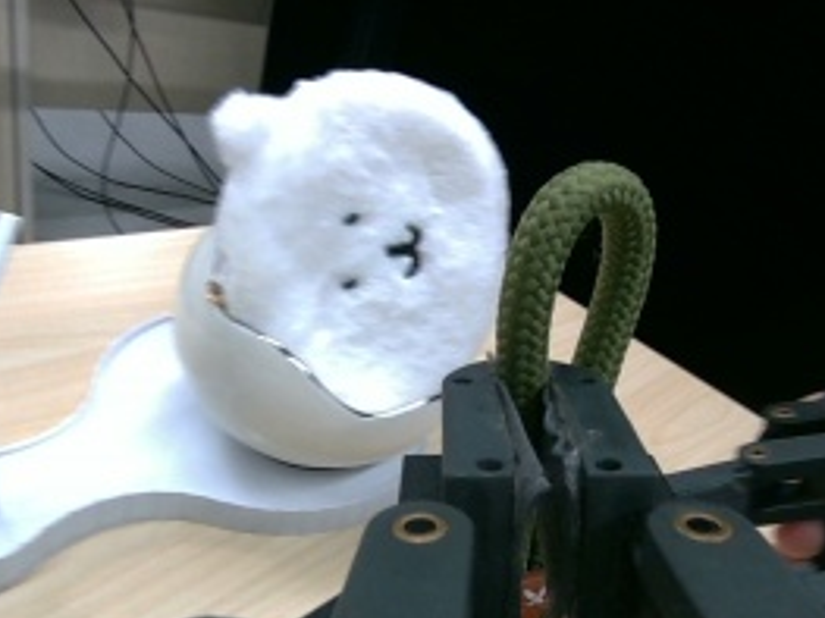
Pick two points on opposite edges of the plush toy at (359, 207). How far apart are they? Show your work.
True span ≈ 13.7 cm
Opposite edges: (359, 70), (359, 409)
Span in pixels = 409 - 70 = 339 px
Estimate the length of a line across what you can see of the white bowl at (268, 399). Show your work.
True span ≈ 10.7 cm
Opposite edges: (180, 302), (390, 457)
Span in pixels = sqrt((390 - 180)^2 + (457 - 302)^2) = 261 px
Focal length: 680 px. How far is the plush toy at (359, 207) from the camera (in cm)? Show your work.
Distance from the camera = focal length * true span / span in pixels = 680 * 13.7 / 339 = 27.5 cm
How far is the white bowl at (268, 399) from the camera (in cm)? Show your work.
Distance from the camera = focal length * true span / span in pixels = 680 * 10.7 / 261 = 27.9 cm
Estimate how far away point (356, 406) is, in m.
0.28
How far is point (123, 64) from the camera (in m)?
1.47
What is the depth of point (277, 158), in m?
0.25
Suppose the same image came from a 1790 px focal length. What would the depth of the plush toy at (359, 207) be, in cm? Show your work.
Distance from the camera = focal length * true span / span in pixels = 1790 * 13.7 / 339 = 72.3 cm
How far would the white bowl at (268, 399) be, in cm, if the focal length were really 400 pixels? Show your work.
Distance from the camera = focal length * true span / span in pixels = 400 * 10.7 / 261 = 16.4 cm
